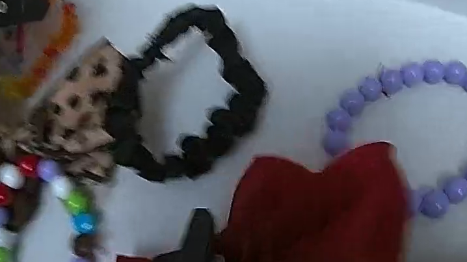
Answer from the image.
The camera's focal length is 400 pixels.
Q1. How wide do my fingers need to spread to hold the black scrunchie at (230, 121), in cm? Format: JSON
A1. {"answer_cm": 7}

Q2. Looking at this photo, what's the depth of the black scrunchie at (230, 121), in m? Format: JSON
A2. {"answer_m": 0.15}

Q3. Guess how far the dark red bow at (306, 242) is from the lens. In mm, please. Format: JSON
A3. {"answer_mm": 101}

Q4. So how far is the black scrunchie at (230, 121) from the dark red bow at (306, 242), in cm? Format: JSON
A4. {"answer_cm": 6}

